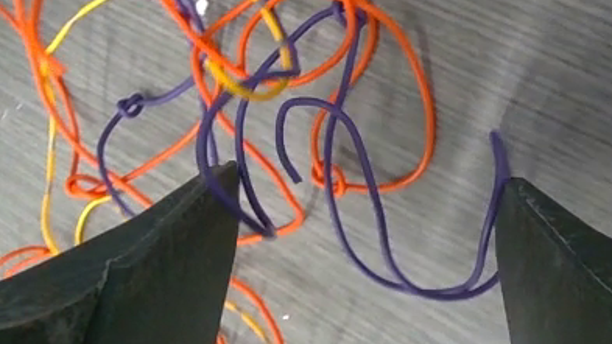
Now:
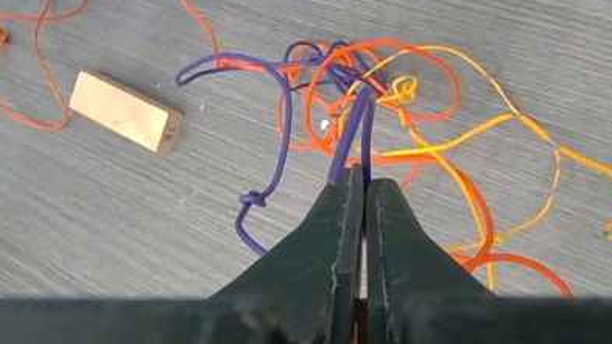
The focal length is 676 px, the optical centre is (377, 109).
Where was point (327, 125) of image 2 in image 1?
[207, 9]
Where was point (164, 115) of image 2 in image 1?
out of view
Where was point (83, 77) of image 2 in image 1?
out of view
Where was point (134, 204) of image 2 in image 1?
out of view
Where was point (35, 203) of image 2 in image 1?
out of view
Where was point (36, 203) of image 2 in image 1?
out of view
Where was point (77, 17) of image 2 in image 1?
out of view
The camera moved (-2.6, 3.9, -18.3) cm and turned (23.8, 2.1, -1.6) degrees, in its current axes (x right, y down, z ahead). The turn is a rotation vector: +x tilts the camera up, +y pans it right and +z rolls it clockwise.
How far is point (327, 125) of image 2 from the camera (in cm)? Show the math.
In image 1: (207, 9)
Lens distortion: small
With the camera's turn undone = (207, 9) rotated by (-23.8, -2.1, 1.6) degrees = (174, 290)
Shift in y = 290 − 125 = 165 px
Pixels from centre = 290 − 109 = 181 px
Depth = (focal length × move down − pixels from centre × move ahead) / shift = (676 × 3.9 − 181 × (-18.3)) / 165 = (2636.4 − (-3312.3)) / 165 = 5948.7 / 165 = 36.1 cm
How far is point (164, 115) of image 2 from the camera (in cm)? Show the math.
In image 1: out of view, so can't triangulate
Depth by eye ≈ 38.3 cm
